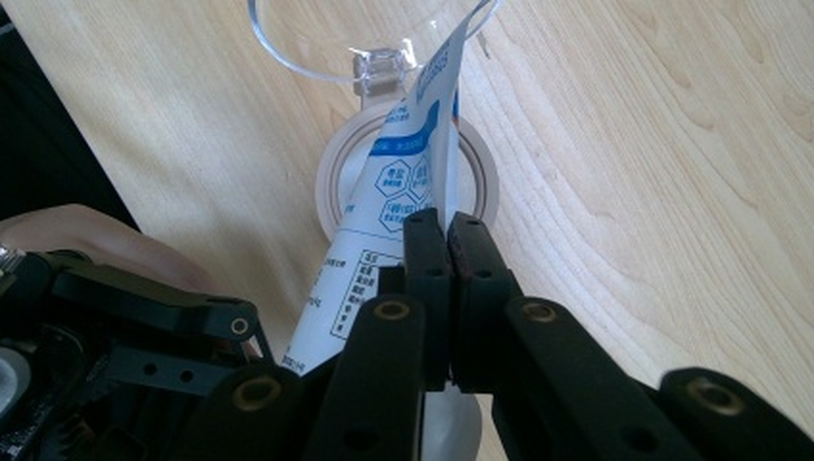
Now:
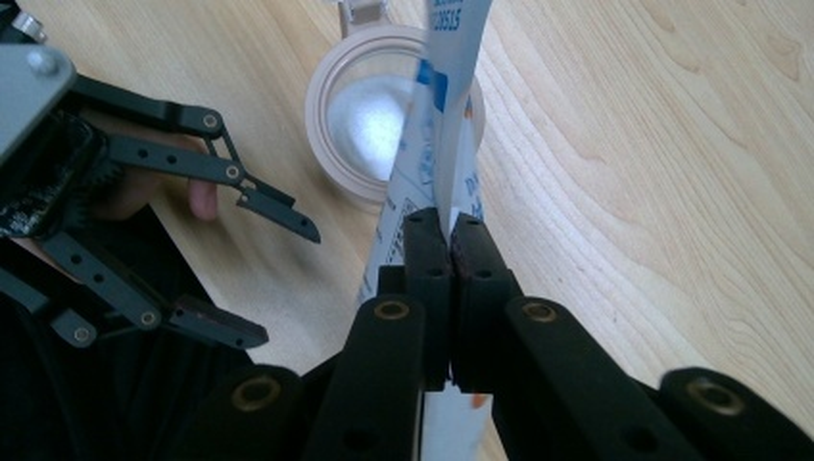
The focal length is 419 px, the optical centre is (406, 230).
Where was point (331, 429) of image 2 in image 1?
on the gripper
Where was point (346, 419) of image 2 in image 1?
on the gripper
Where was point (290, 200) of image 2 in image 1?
moved
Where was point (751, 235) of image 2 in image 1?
[757, 296]
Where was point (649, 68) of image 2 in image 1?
[663, 124]
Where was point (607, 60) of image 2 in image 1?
[621, 114]
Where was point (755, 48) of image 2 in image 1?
[770, 108]
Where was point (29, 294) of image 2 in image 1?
moved
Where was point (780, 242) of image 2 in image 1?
[785, 305]
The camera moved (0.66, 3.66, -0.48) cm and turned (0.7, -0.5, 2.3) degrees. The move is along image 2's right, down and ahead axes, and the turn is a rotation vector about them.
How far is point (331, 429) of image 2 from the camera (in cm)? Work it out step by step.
Same point in image 1: it moves with the camera, so can't triangulate
Depth by eye ≈ 4.8 cm
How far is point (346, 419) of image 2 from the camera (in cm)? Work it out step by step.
Same point in image 1: it moves with the camera, so can't triangulate
Depth by eye ≈ 5.0 cm
